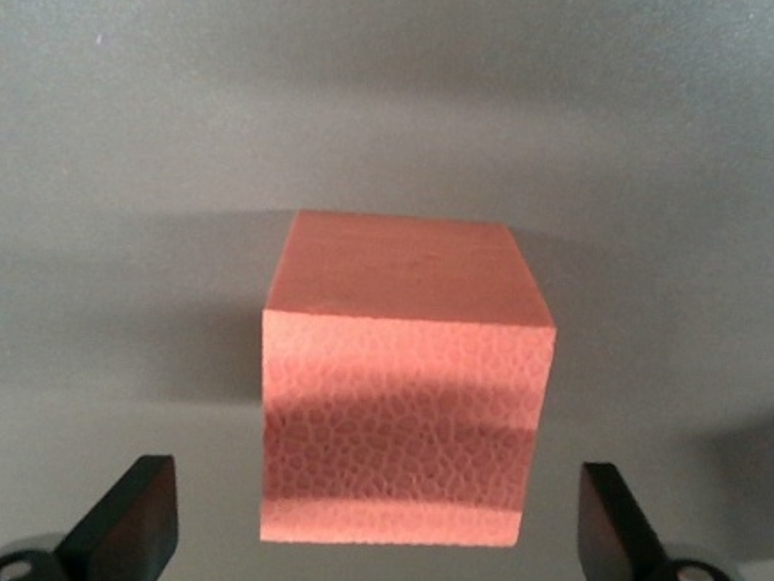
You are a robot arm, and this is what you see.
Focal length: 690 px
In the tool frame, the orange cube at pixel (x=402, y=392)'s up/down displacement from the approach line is 32 millimetres up.
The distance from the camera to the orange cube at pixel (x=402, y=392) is 144 millimetres.
